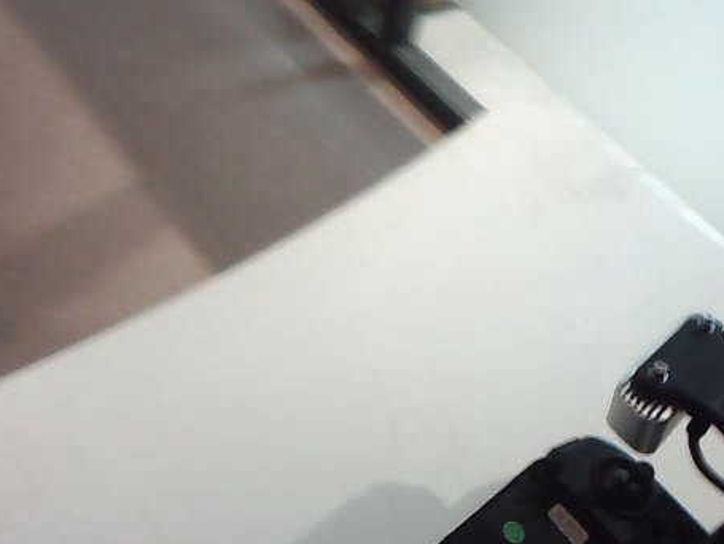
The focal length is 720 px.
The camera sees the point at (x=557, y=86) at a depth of 1287 mm.
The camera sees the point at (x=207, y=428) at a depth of 343 mm.
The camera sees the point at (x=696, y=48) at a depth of 1078 mm.
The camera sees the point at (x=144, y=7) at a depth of 1520 mm.
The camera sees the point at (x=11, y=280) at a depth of 1056 mm.
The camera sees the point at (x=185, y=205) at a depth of 1225 mm.
